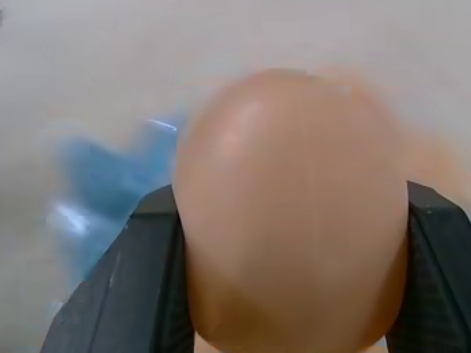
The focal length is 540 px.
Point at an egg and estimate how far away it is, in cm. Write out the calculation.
Pixel: (292, 190)
Opposite edges: (182, 221), (406, 221)
Size in the image = 406 - 182 = 224 px
Actual size ~ 3.1 cm
Depth = focal length * actual size / size in the image = 540 * 3.1 / 224 = 7.5 cm
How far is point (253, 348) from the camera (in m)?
0.073
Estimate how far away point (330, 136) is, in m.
0.073
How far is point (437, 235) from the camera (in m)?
0.072
